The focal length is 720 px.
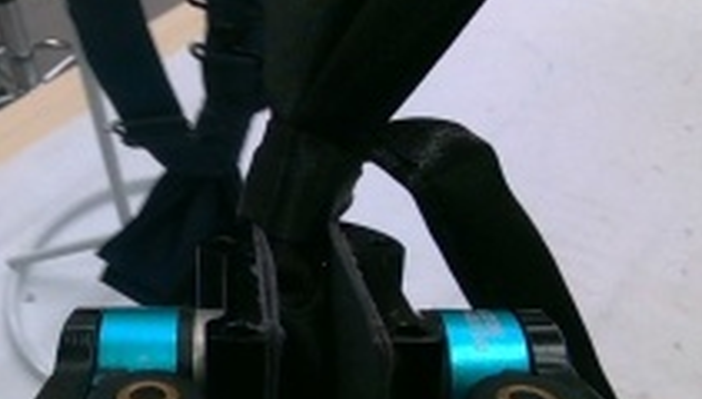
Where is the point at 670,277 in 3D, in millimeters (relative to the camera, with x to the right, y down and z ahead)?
(134, 34, 335)

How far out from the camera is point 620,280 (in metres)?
0.332

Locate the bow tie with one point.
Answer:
(380, 11)

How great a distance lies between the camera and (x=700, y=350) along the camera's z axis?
30.6 cm

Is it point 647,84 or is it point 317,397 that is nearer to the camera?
point 317,397

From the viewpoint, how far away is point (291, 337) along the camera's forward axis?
88mm

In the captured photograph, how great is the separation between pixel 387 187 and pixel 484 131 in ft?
0.230

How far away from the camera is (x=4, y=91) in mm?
1454

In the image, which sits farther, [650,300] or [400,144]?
[650,300]

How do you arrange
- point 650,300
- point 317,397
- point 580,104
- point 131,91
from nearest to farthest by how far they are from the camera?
1. point 317,397
2. point 131,91
3. point 650,300
4. point 580,104

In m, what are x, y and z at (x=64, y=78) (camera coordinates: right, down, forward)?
(-0.193, -0.083, 0.469)

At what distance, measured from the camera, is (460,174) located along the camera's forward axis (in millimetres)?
94

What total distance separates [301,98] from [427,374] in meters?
0.038

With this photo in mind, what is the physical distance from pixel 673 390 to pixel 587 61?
0.231 m

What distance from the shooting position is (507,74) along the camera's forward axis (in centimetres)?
45.1

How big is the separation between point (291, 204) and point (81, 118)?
35.0 cm

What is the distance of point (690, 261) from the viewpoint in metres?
0.343

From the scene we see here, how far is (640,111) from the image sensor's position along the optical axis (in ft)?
1.398
